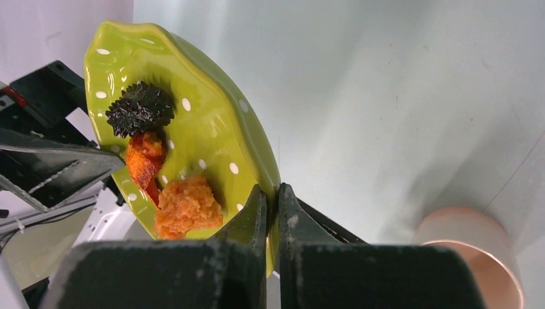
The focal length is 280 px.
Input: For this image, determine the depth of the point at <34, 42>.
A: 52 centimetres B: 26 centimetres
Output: A
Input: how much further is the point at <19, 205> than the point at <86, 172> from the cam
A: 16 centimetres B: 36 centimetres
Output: B
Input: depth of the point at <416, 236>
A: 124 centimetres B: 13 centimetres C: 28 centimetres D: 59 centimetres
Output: C
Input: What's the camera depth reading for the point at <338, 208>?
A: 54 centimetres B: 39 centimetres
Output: B
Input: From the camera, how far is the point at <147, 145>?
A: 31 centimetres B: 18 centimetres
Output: B
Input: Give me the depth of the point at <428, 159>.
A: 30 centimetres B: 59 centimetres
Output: A
